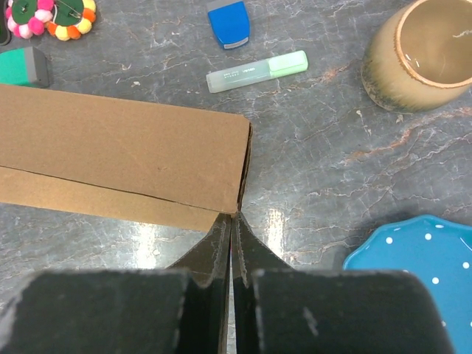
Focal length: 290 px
Swinging the camera to the left, is the tan mug lost from view earlier or later than the middle of the current shot?
Answer:
earlier
If the image gets a direction arrow showing which way the gripper must move to reach the tan mug, does it point right or left?
Answer:
right
